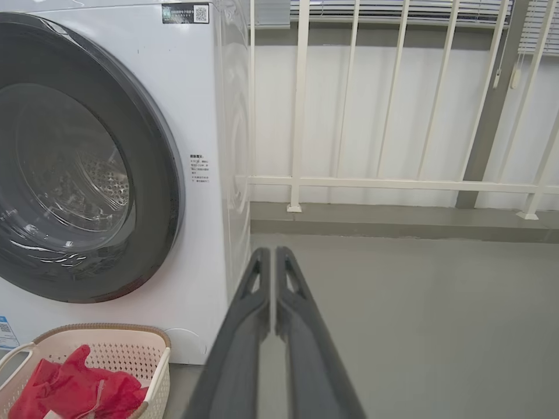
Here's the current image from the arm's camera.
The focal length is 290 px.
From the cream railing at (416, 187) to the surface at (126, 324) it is 122.2 centimetres.
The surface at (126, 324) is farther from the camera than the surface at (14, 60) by 19.7 centimetres.
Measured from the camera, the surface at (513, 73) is 125.5 centimetres away.
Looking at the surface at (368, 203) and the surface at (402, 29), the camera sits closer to the surface at (402, 29).
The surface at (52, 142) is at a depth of 47.4 centimetres.
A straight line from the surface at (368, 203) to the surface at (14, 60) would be 136.1 centimetres long.
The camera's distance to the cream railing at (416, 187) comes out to 130.0 centimetres.
